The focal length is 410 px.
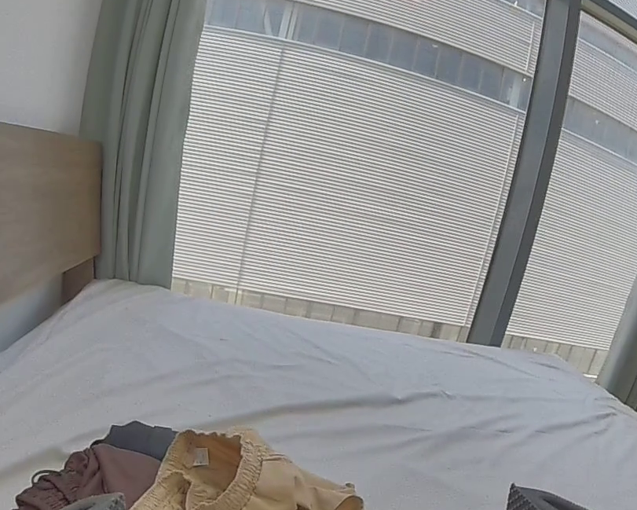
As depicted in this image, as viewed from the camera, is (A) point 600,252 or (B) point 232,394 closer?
(B) point 232,394

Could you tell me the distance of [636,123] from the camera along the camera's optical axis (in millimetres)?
1642

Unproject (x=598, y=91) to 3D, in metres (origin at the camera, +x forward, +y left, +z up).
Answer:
(1.594, -1.268, 0.766)

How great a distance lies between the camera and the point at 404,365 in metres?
1.225

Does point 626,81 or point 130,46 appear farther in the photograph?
point 626,81

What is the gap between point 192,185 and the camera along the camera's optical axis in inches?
58.10

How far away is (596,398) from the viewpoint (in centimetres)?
125.5

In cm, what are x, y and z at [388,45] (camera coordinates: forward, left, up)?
(151.2, -27.4, 82.3)

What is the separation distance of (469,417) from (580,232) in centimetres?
120.5

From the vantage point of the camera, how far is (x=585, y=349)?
1.778 metres

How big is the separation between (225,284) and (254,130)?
59.9 centimetres

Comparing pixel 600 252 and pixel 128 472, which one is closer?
pixel 128 472

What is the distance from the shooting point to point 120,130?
125.3 centimetres

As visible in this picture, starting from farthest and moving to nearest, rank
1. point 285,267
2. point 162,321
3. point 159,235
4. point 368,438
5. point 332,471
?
point 285,267, point 159,235, point 162,321, point 368,438, point 332,471

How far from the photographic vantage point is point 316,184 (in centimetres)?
155.9

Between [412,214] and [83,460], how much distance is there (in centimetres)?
144.4

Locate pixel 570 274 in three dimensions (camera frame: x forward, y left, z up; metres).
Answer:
(1.701, -1.158, -0.071)

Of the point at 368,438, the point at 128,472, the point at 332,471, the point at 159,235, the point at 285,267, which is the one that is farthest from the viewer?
the point at 285,267

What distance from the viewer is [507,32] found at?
1576 mm

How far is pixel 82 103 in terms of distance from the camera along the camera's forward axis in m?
1.214

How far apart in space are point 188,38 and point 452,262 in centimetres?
133.0

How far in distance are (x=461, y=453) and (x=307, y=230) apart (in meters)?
1.017

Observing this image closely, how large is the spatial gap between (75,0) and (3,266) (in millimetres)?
801
